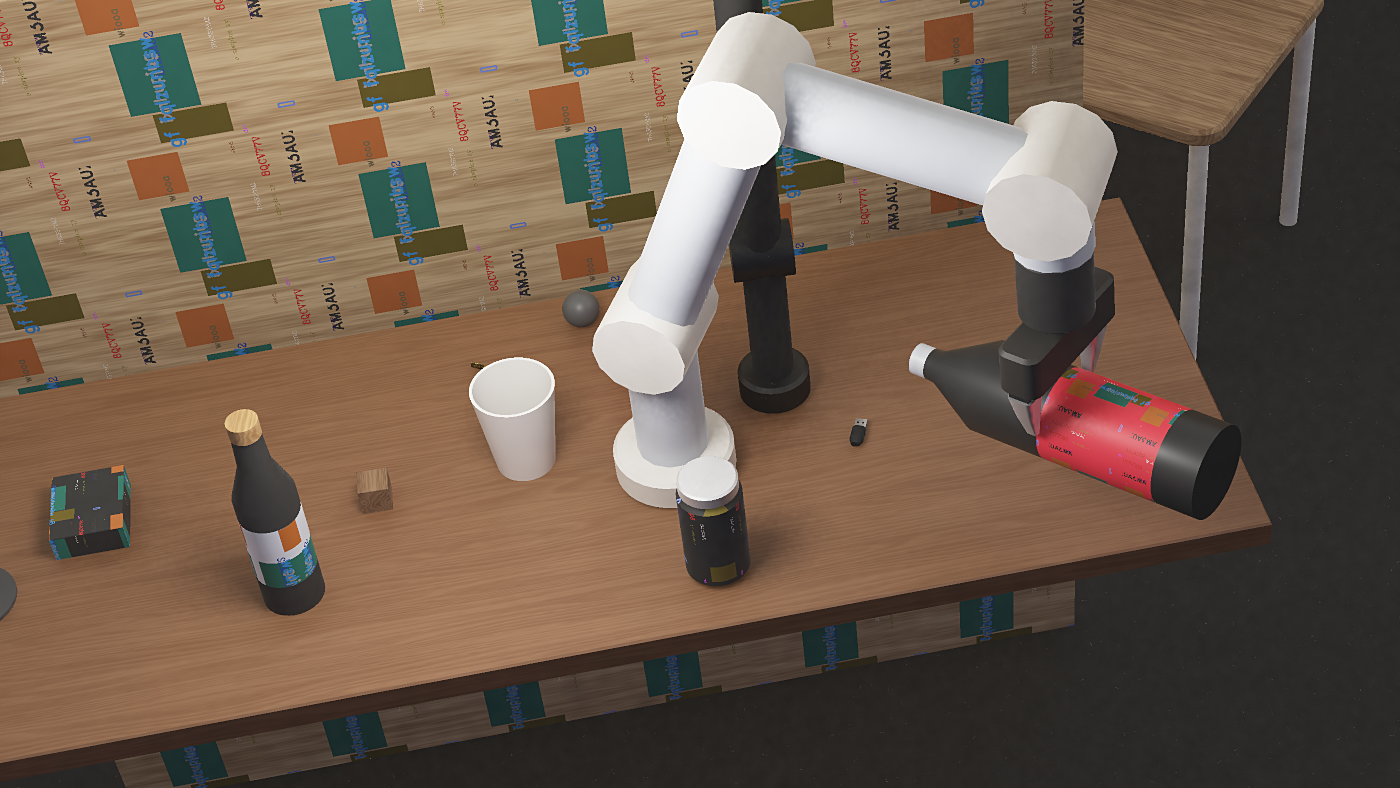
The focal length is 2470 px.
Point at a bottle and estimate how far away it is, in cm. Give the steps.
Location: (272, 522)
Edges: (238, 521), (300, 502)
Size in the image = sqrt((300 - 238)^2 + (521 - 502)^2) = 65 px
Actual size ≈ 5.9 cm
Distance = focal length * actual size / size in the image = 2470 * 5.9 / 65 = 224.2 cm
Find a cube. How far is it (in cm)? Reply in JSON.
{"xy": [374, 490], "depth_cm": 242.2}
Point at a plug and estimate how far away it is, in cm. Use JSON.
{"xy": [858, 432], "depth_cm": 244.5}
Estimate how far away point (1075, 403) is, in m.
2.171
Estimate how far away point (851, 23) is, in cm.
269.7
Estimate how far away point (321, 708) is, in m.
2.279
